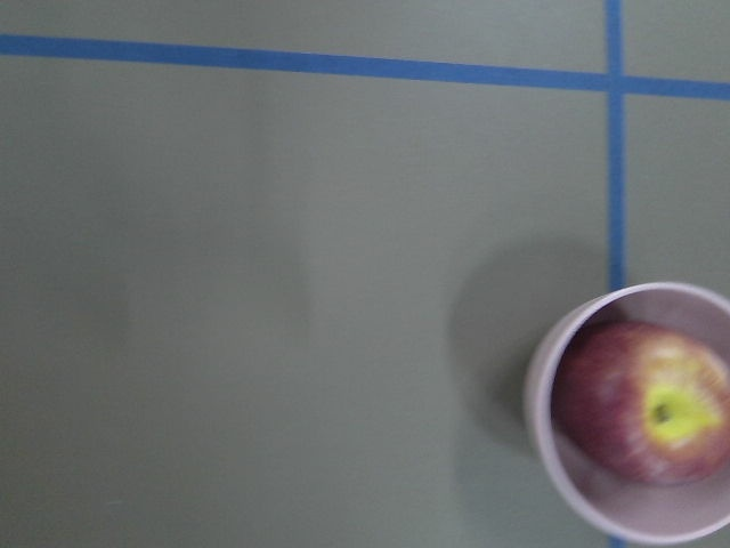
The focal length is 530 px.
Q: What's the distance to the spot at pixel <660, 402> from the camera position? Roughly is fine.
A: 0.24m, roughly.
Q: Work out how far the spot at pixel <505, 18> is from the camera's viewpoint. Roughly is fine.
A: Its depth is about 0.28m.
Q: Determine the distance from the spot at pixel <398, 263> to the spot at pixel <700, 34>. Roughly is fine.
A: My estimate is 0.21m.
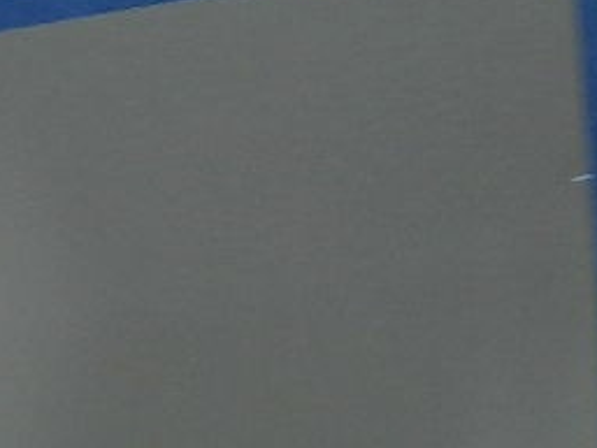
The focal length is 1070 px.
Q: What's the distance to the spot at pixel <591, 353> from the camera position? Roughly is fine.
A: 0.26m, roughly.
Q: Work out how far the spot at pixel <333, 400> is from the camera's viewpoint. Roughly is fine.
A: Its depth is about 0.27m.
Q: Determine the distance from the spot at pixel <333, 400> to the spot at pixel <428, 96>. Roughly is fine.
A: My estimate is 0.08m.
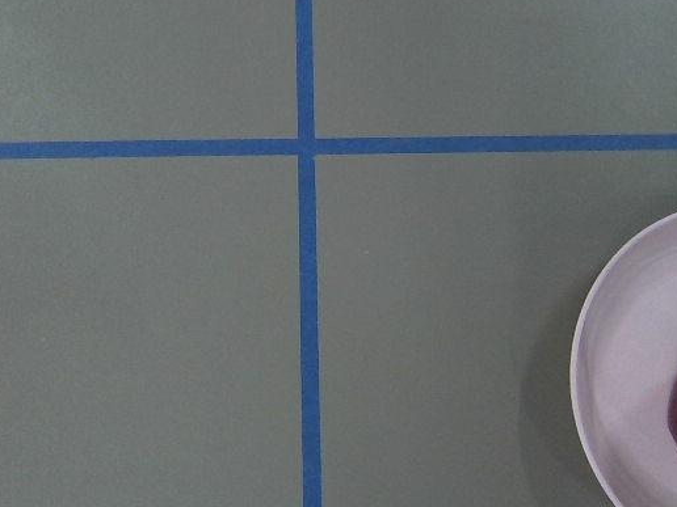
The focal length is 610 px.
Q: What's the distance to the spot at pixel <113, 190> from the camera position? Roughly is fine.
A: 0.37m, roughly.
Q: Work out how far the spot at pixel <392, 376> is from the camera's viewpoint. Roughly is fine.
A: Its depth is about 0.35m.
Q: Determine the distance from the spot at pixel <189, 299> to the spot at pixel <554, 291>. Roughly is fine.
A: My estimate is 0.22m.
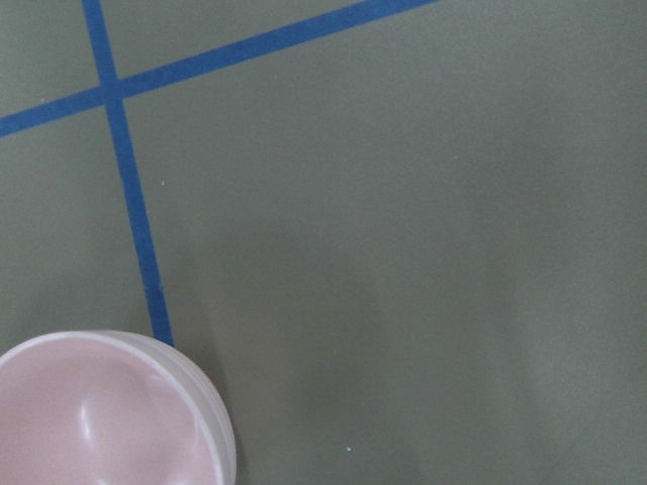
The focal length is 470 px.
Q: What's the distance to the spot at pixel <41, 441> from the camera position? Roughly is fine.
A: 0.22m, roughly.
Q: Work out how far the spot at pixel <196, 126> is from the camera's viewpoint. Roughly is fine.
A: Its depth is about 0.23m.
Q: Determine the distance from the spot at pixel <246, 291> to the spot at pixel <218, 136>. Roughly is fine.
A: My estimate is 0.08m.
